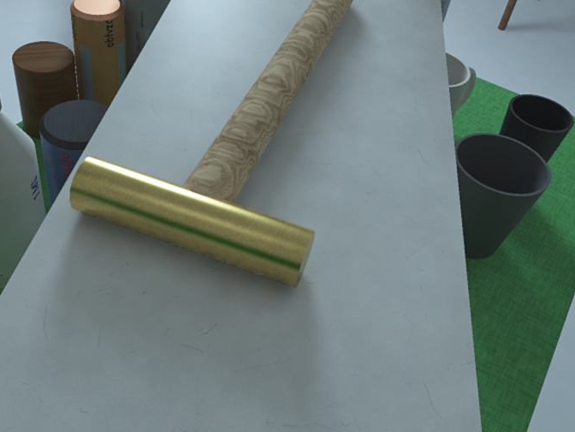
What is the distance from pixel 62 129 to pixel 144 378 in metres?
0.327

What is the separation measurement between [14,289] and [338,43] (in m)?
0.285

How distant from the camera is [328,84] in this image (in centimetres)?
42.0

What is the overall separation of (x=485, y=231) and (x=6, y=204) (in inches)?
16.69

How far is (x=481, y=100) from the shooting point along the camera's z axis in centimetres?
87.7

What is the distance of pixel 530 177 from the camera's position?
0.640 meters

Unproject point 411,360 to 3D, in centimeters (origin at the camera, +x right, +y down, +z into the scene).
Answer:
(5.2, 6.1, 27.6)

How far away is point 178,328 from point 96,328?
33 millimetres

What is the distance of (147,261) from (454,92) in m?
0.513

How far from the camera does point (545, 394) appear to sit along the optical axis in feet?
4.361

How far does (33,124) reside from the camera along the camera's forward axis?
0.681m

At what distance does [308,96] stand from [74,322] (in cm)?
21.0

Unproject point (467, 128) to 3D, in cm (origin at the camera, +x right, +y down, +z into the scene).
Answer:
(22.5, -11.0, 82.6)

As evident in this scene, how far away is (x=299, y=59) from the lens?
1.282 ft

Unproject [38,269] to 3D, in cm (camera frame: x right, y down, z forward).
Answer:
(-10.8, 2.3, 28.1)

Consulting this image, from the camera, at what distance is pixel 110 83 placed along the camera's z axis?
690mm

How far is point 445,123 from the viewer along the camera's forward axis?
40.7cm

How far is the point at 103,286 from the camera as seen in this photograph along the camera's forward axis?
0.918 ft
